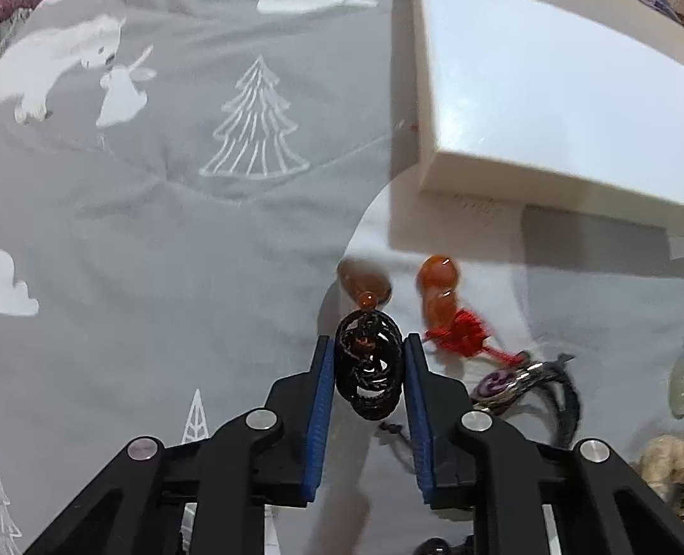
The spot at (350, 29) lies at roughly 21 cm from the camera.
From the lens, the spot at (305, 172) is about 18 cm away.
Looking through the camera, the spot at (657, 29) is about 23 cm away.
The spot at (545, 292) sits 17 cm from the camera.
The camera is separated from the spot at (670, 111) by 22 cm.
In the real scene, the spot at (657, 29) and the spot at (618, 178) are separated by 23 cm, point to point.
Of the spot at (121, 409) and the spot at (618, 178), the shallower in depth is the spot at (121, 409).
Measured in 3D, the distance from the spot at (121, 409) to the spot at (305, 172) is 14 cm.
